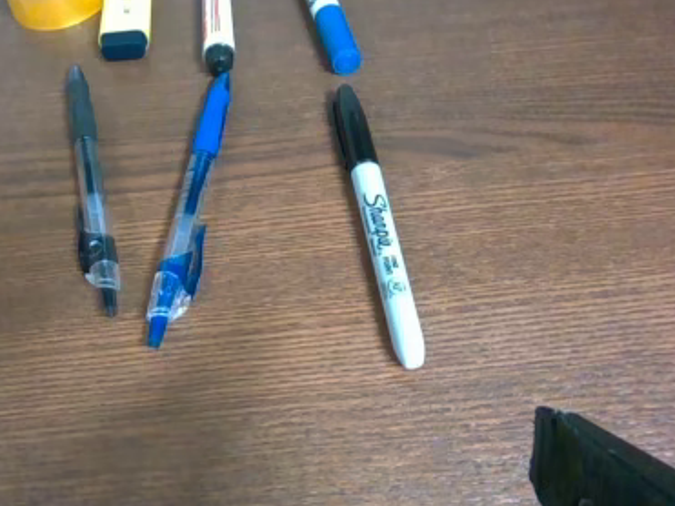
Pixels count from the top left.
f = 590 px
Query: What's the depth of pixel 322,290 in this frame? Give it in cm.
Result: 22.8 centimeters
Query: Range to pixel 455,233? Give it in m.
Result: 0.247 meters
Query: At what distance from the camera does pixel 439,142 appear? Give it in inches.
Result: 10.8 inches
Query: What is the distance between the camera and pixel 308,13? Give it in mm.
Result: 319 millimeters
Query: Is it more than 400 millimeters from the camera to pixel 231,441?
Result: no
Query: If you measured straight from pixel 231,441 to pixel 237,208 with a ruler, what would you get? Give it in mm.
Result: 96 millimeters
